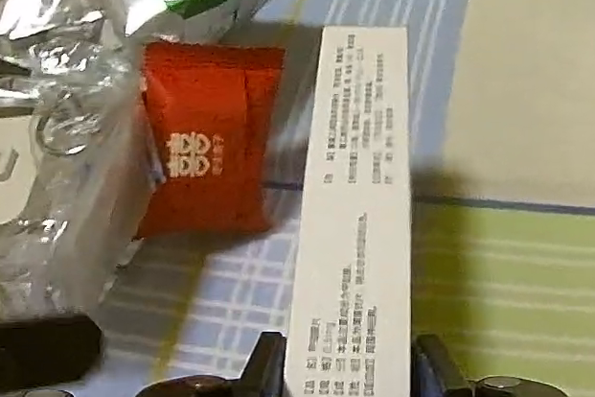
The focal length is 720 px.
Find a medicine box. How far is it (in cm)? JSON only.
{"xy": [355, 226], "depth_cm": 14.2}
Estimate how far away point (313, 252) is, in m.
0.138
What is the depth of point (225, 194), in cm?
23.8
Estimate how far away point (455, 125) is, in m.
0.272
